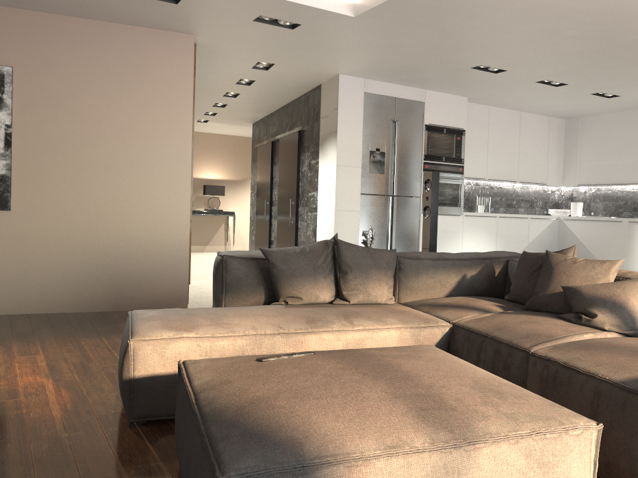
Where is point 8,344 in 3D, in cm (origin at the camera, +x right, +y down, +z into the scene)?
(-201, 69, 423)

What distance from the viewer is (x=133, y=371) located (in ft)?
8.71

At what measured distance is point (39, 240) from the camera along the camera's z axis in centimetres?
536

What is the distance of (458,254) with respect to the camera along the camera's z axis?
400 centimetres

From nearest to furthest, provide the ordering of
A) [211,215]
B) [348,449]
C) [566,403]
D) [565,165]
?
1. [348,449]
2. [566,403]
3. [565,165]
4. [211,215]

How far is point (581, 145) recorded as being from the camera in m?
8.59

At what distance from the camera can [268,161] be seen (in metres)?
9.80

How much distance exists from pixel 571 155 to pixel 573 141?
22 cm

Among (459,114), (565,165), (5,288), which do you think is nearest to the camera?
(5,288)

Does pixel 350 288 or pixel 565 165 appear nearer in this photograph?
pixel 350 288

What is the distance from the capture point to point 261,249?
134 inches

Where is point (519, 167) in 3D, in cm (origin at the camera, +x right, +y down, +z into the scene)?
(290, -104, 847)

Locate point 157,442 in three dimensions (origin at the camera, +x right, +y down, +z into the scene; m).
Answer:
(-0.64, 0.81, 2.51)

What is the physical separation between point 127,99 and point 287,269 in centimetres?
294

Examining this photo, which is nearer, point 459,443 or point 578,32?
point 459,443

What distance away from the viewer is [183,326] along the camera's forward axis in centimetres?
281

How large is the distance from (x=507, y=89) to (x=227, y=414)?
639 centimetres

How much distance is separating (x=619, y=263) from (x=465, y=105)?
5.00 m

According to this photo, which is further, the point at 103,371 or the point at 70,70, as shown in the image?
the point at 70,70

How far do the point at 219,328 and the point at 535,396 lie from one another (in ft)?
4.94

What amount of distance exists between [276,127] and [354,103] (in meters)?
2.81

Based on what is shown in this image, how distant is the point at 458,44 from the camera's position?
532cm

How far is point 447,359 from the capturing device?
2206 millimetres
